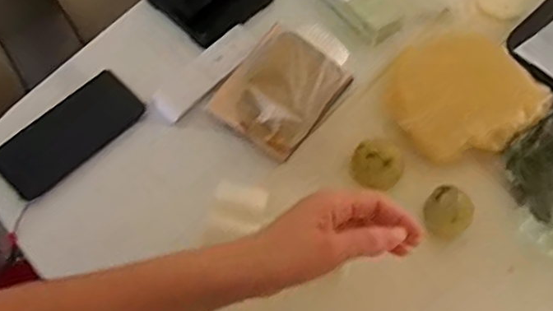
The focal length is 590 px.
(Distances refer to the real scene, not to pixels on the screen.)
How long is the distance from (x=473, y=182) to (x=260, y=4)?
1.044 feet

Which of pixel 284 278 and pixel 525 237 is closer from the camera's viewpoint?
pixel 284 278

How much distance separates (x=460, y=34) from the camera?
0.664 m

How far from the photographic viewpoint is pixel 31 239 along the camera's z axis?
587mm

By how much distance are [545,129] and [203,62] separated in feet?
1.203

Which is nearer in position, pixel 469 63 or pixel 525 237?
pixel 525 237

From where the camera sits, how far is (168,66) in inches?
25.95

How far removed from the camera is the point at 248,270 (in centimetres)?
42.4

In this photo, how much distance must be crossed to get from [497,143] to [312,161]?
7.43 inches

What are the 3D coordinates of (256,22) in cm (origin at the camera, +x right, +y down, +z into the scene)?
(-2.4, -16.0, 70.2)

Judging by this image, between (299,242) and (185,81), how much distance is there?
29.5 cm

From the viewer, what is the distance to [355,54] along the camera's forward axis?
0.667 meters

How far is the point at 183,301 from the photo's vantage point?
0.429 meters

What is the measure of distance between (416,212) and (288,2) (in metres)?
0.298

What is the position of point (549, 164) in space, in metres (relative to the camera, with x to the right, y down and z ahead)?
(0.264, 0.008, 0.572)

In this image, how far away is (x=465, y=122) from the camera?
0.600 m

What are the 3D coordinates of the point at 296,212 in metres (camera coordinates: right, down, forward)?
(0.015, 0.042, 0.433)

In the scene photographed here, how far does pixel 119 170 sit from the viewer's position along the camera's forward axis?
0.619 metres

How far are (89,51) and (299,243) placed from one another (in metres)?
0.386

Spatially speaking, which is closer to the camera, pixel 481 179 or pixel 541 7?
pixel 481 179

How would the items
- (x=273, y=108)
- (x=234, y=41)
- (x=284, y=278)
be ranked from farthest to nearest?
(x=234, y=41) > (x=273, y=108) > (x=284, y=278)

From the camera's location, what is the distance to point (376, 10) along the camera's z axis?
26.48 inches

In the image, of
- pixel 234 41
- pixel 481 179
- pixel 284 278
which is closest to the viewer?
pixel 284 278
